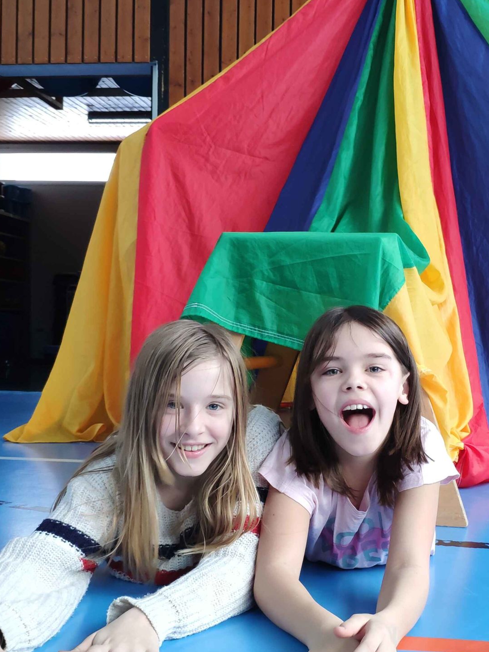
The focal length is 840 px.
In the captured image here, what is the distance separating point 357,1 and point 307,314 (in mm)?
1485

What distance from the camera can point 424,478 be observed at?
3.89ft

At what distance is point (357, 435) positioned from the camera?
115 centimetres

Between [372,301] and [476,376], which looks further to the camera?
[476,376]

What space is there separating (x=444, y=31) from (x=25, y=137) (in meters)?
7.25

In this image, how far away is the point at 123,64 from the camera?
488 cm

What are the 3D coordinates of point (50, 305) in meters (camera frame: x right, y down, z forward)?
(-1.92, -0.19, 8.60)

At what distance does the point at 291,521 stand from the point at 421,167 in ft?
5.08

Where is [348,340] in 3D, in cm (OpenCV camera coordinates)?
(15, 2, 120)

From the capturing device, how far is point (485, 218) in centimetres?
274

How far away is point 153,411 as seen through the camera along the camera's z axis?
1.18 metres

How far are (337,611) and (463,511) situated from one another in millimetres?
623

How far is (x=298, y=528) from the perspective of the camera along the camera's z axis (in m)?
1.20

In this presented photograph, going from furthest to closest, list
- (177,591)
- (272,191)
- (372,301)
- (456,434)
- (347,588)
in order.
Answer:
(272,191)
(456,434)
(372,301)
(347,588)
(177,591)

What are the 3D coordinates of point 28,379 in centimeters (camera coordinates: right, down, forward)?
(-151, 39, 605)

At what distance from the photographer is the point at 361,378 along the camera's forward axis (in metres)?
1.16

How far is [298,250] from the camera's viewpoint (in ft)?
6.11

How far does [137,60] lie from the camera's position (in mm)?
4836

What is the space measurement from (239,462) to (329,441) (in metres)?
0.15

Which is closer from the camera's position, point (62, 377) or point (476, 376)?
point (476, 376)

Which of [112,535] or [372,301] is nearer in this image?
[112,535]

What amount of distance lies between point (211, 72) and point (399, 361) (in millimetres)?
3761

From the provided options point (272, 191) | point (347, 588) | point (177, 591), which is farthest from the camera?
point (272, 191)
